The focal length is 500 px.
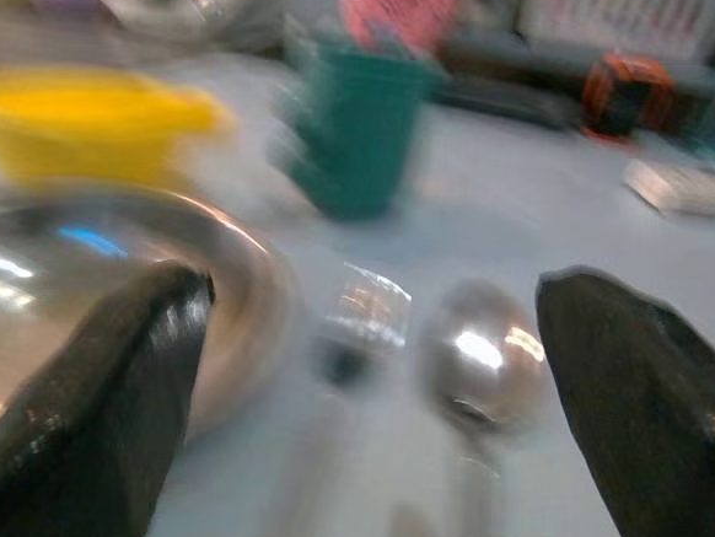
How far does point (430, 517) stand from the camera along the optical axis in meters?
0.132

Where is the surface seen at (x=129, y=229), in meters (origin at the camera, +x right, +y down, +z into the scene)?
(-0.099, -0.017, 0.212)

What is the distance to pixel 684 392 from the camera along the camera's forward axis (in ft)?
0.201

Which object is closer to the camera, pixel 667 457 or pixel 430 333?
pixel 667 457

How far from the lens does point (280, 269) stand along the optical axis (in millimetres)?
206

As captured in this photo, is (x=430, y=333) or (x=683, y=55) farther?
(x=683, y=55)

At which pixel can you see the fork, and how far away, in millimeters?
(349, 338), 183 millimeters

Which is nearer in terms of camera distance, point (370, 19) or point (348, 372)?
point (348, 372)

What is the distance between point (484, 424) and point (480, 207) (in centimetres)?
18.8

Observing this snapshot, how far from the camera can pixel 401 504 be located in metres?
0.135

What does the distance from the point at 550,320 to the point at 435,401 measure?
0.263 feet

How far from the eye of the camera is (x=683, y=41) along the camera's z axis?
0.605 metres

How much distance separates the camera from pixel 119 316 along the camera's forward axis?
6.9 cm

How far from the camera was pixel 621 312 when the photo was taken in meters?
0.075

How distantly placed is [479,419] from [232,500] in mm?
81

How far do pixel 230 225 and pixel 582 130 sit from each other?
47.4cm

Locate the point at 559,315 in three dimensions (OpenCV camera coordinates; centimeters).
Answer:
(3.7, 0.8, 9.1)

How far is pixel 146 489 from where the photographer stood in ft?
0.227
